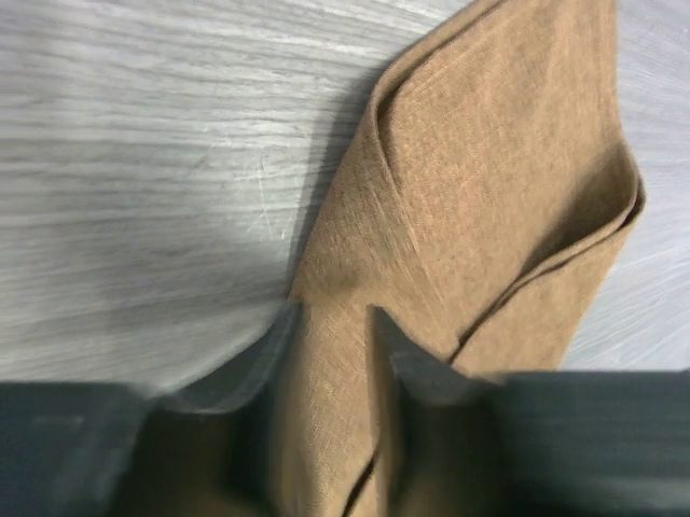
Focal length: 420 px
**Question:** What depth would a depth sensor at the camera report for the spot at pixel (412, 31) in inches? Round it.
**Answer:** 6 inches or so.

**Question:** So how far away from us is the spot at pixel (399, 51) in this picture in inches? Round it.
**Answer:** It's 6 inches away.

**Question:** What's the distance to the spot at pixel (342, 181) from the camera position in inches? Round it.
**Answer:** Looks like 6 inches.

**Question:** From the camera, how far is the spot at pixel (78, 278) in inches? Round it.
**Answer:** 4 inches, roughly.

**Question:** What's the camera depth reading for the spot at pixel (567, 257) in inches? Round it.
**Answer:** 10 inches or so.

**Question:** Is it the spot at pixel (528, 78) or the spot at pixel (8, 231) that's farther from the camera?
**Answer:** My answer is the spot at pixel (528, 78).

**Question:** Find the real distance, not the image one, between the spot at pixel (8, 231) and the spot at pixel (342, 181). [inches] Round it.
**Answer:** Estimated: 4 inches.

